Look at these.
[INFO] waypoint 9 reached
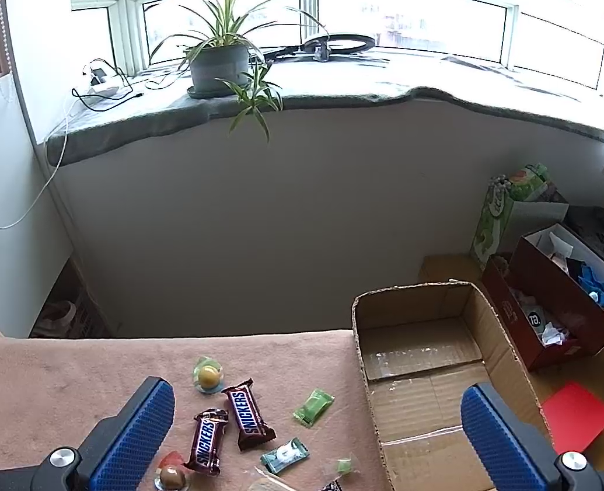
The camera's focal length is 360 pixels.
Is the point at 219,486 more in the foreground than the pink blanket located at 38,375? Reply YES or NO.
YES
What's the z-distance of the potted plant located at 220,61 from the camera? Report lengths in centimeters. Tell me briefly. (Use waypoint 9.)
The potted plant located at 220,61 sits about 68.2 cm away.
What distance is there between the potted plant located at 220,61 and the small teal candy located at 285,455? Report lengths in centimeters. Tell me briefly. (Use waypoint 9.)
Best guess: 72.3 cm.
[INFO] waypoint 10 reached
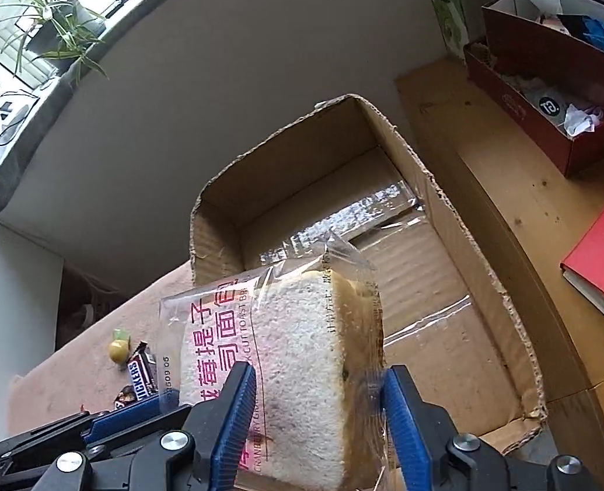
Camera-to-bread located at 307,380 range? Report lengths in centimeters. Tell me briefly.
Looks like 10.9 cm.
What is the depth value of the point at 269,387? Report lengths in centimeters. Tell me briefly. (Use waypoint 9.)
Around 40.2 cm.
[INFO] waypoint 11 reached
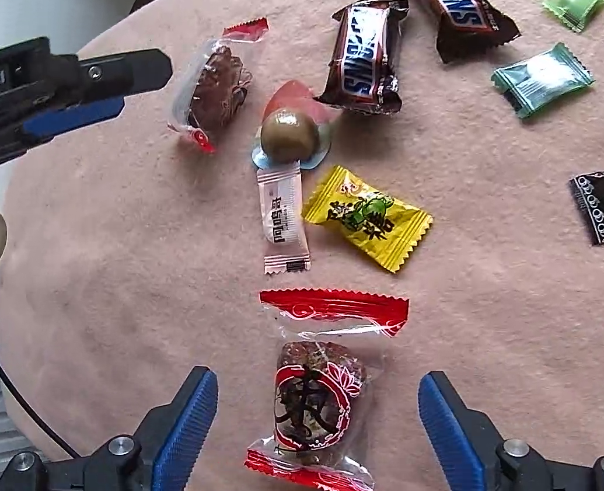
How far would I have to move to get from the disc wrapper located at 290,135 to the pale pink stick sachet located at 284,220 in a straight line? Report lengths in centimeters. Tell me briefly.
Straight line: 3.9 cm.
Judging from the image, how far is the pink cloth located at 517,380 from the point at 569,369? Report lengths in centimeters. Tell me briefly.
That's roughly 2.3 cm.
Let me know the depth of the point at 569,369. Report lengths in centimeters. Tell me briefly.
About 10.4 cm.
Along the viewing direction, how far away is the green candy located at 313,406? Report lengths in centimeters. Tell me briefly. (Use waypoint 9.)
Around 37.6 cm.
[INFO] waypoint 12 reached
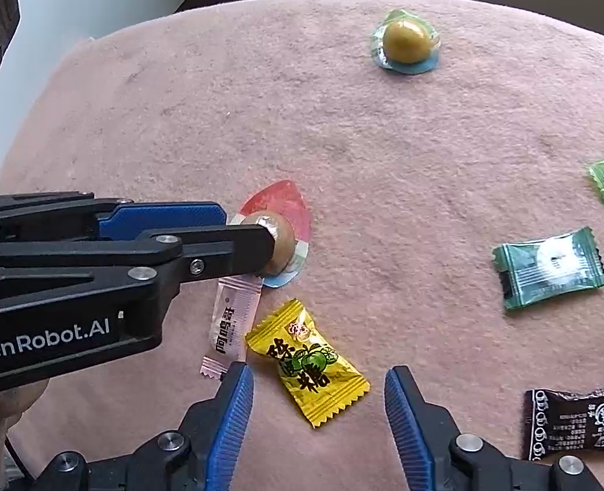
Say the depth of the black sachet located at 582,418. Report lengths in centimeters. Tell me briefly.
It's about 9.0 cm away.
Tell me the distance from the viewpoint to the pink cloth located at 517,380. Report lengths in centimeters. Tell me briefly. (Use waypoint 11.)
Around 11.3 cm.
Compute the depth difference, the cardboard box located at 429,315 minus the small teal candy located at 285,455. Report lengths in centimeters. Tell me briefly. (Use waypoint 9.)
The cardboard box located at 429,315 is farther by 12.9 cm.
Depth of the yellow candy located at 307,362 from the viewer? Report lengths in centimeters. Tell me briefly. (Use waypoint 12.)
About 13.6 cm from the camera.
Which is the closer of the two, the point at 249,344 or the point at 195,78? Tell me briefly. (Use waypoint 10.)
The nearer one is the point at 249,344.
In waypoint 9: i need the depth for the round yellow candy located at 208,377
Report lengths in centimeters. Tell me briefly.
Roughly 39.9 cm.
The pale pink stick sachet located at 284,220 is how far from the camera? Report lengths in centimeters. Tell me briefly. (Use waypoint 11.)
That's 16.1 cm.
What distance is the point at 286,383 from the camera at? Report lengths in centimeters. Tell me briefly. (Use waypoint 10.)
11.3 cm or so.
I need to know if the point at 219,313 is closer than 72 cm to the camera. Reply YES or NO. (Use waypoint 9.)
NO
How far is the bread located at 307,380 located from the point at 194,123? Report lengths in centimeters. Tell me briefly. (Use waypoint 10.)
Around 71.1 cm, point to point.
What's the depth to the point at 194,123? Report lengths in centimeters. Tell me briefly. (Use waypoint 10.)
Maybe 70.9 cm.
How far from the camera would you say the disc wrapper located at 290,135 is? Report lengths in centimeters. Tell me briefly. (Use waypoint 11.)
15.8 cm.
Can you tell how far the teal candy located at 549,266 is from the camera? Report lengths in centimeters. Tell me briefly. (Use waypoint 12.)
Approximately 11.6 cm.
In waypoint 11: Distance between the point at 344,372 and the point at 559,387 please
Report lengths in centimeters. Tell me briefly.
Best guess: 8.7 cm.
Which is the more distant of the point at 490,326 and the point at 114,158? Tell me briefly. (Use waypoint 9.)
Probably the point at 114,158.
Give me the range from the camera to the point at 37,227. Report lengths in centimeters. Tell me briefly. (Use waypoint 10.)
76.3 cm or so.
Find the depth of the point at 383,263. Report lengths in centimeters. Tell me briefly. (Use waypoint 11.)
It's roughly 14.3 cm from the lens.
